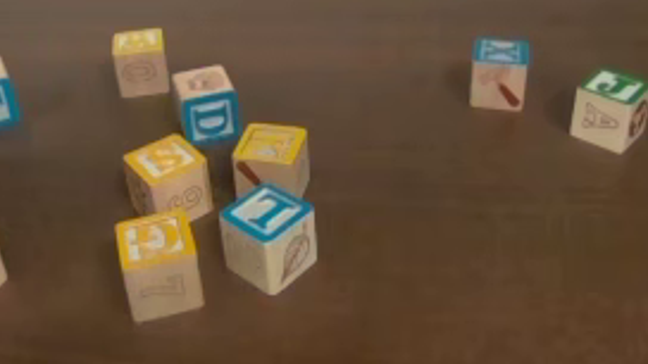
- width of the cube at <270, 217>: 4.4 centimeters
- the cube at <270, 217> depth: 32.9 centimeters
